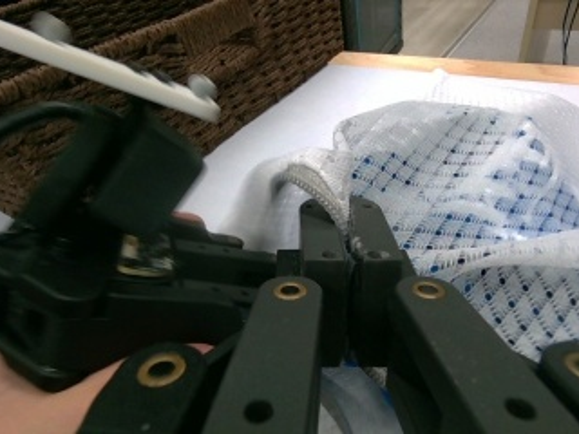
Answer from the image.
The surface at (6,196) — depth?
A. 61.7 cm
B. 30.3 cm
B.
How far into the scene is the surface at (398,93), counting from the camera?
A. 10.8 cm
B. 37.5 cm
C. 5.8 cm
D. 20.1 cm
B.
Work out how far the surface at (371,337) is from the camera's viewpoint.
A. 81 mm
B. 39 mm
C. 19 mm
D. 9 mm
A.
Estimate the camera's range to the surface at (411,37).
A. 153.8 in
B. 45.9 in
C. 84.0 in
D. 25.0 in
C.
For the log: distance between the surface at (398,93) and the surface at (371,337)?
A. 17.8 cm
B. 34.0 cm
B.
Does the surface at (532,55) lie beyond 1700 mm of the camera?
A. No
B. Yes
A.
